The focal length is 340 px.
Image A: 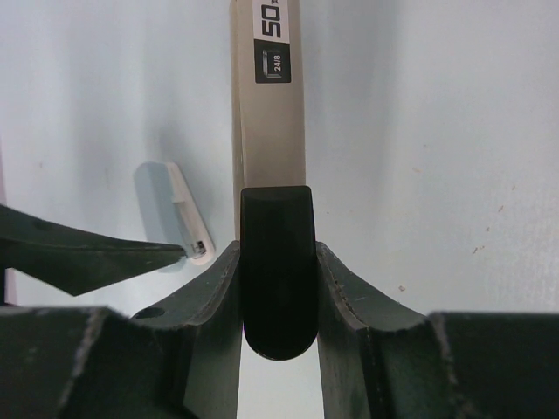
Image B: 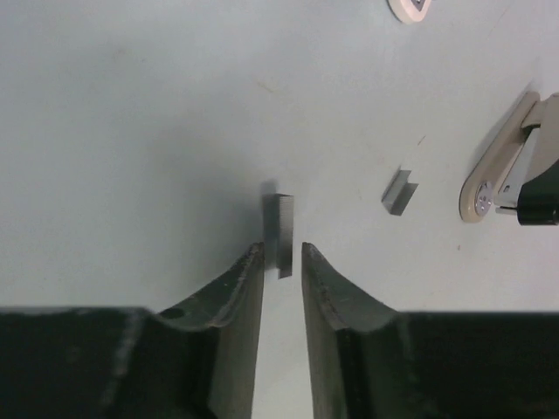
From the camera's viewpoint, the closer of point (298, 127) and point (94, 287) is point (94, 287).
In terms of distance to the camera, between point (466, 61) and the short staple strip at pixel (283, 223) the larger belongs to point (466, 61).
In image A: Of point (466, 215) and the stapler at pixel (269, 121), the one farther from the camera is point (466, 215).
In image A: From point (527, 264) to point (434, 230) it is six centimetres.
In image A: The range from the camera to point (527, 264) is twenty-one centimetres.
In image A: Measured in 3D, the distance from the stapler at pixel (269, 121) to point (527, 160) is seventeen centimetres.
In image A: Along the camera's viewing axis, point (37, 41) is forty-two centimetres out.
